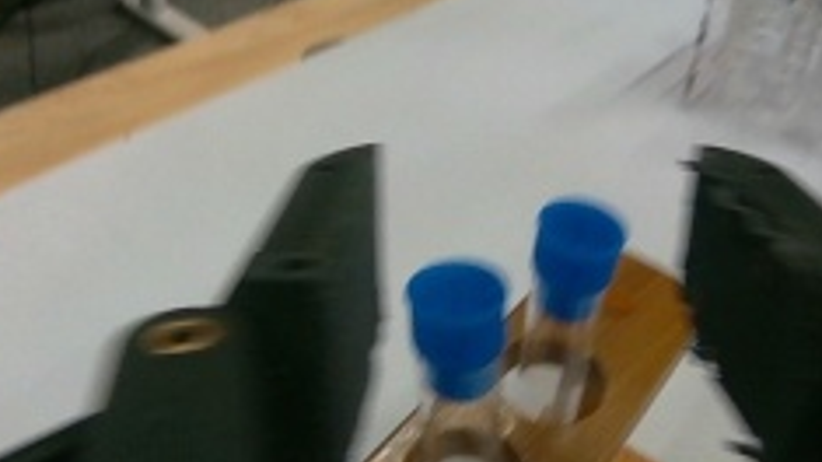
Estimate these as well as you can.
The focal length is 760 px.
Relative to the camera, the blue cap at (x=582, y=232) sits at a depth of 5.4 inches.
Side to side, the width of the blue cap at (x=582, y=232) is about 0.6 inches.
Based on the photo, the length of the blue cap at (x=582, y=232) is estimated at 0.9 inches.
